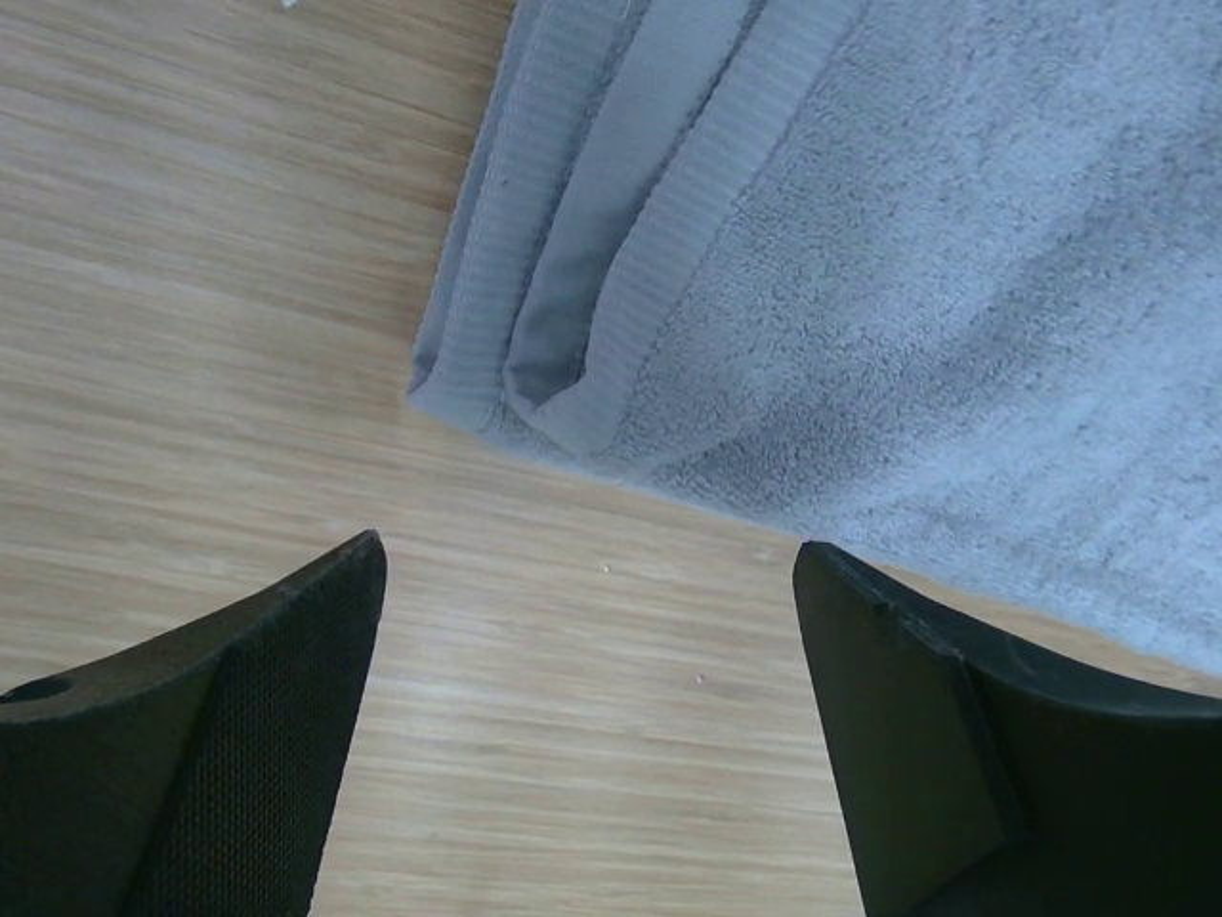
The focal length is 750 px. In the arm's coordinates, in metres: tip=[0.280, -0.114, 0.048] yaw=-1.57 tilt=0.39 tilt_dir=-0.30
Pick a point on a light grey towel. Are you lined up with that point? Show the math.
Light grey towel: pixel (850, 272)
Spot straight below the gripper: (582, 484)
Error right in the image ≈ 0.056 m
Error up in the image ≈ 0.048 m
Image right, in the arm's axes = (cos(yaw), sin(yaw)) = (cos(-1.57), sin(-1.57)) = (0.001, -1.000)
Image up, in the arm's axes = (-sin(yaw), cos(yaw)) = (1.000, 0.001)
Move = error right × image right + error up × image up = 0.056 × (0.001, -1.000) + 0.048 × (1.000, 0.001) = (0.048, -0.056) m
Target = tip + move = (0.280, -0.114) + (0.048, -0.056) = (0.328, -0.170) m
Distance to move = √(0.048² + (-0.056)²) = 0.074 m
Lined up (within 0.02 m)? 0.074 ≥ 0.02, so no
